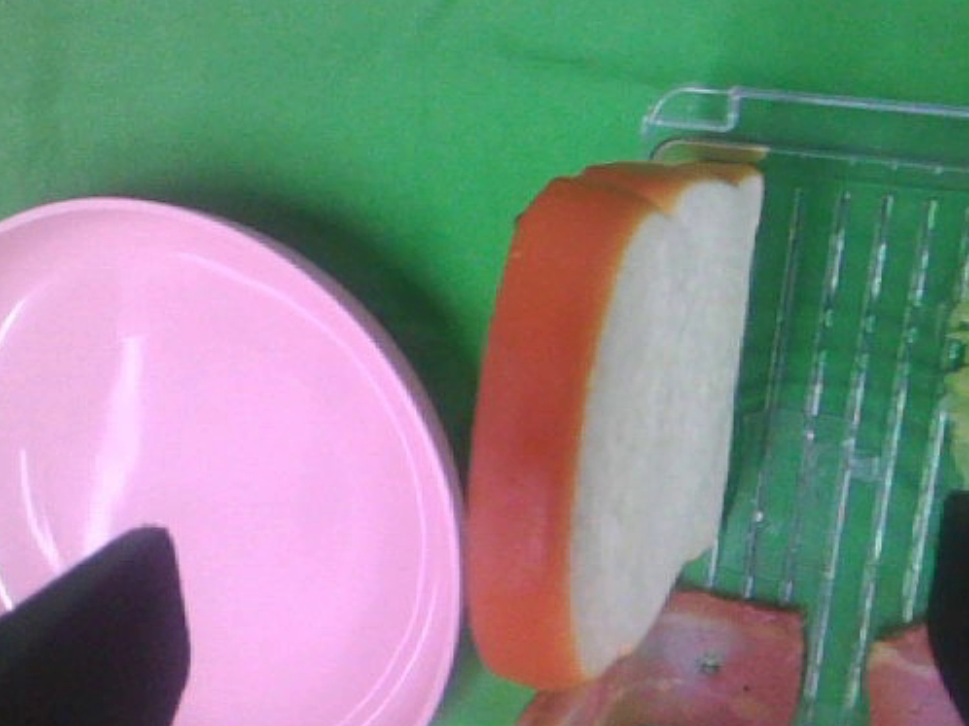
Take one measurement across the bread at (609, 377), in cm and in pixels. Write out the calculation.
True span ≈ 9.3 cm
Opposite edges: (569, 686), (637, 165)
Span in the image = √((637 - 569)² + (686 - 165)²) = 525 px
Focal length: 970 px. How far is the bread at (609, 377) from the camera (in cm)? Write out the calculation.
Distance from the camera = focal length · true span / span in the image = 970 · 9.3 / 525 = 17.2 cm
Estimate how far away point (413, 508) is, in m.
0.289
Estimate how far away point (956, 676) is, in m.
0.115
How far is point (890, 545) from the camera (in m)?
0.273
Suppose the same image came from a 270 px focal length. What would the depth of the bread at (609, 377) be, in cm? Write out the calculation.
Distance from the camera = focal length · true span / span in the image = 270 · 9.3 / 525 = 4.8 cm
